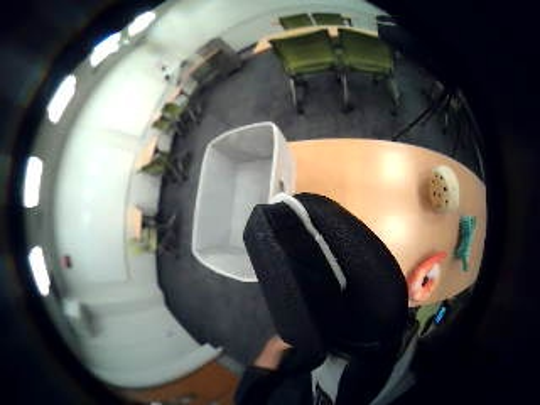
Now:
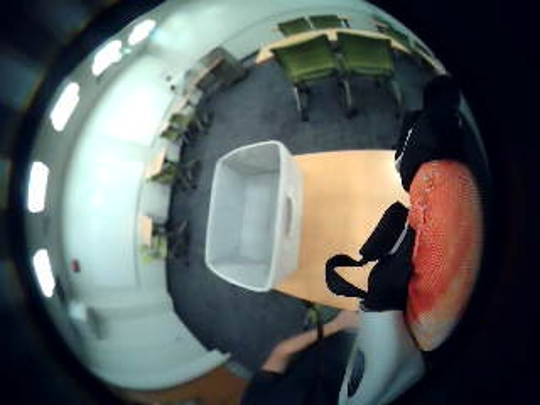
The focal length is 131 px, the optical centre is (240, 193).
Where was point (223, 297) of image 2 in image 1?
[214, 290]
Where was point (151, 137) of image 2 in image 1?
[142, 127]
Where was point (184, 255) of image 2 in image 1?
[174, 248]
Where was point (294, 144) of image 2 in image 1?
[288, 135]
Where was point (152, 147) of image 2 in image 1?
[143, 137]
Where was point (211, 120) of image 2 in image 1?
[204, 111]
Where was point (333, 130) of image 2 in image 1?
[327, 124]
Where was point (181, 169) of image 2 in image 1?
[172, 160]
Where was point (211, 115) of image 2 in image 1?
[205, 106]
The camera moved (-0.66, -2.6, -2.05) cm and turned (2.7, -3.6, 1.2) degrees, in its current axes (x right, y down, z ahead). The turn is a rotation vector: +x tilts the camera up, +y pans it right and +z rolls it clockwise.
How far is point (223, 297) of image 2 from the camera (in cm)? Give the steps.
Match in image 1: (214, 290)
Lens distortion: too large to triangulate
Depth by eye ≈ 131.4 cm
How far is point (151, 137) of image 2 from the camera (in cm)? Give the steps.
Match in image 1: (142, 127)
Lens distortion: too large to triangulate
Depth by eye ≈ 230.9 cm
